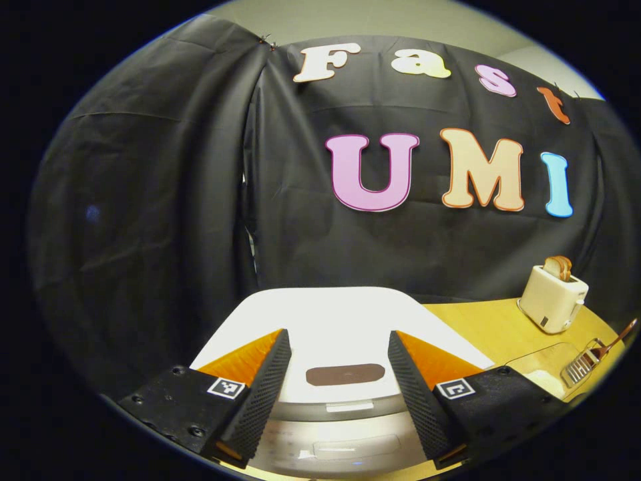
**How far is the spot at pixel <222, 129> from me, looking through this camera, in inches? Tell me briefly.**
Seen from the camera, the spot at pixel <222, 129> lies at a depth of 20.8 in.

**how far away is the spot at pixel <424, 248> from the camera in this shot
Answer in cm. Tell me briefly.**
The distance between the lens and the spot at pixel <424, 248> is 61.2 cm.

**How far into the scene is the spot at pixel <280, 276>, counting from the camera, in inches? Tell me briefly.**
The camera is separated from the spot at pixel <280, 276> by 27.4 in.

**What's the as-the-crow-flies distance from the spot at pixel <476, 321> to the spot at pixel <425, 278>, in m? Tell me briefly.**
Straight-line distance, the spot at pixel <476, 321> to the spot at pixel <425, 278>: 0.245 m.

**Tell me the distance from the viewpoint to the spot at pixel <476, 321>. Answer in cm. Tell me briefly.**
Along the camera's viewing axis, the spot at pixel <476, 321> is 41.4 cm out.

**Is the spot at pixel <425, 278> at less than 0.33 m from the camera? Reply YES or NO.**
NO

